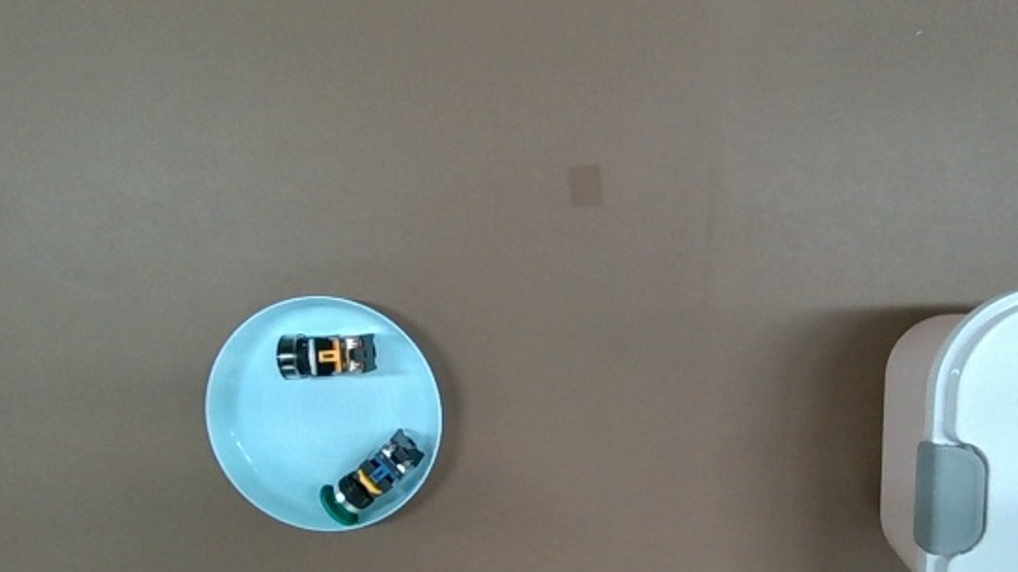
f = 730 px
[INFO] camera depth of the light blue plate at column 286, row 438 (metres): 0.58
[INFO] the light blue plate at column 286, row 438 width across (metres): 0.19
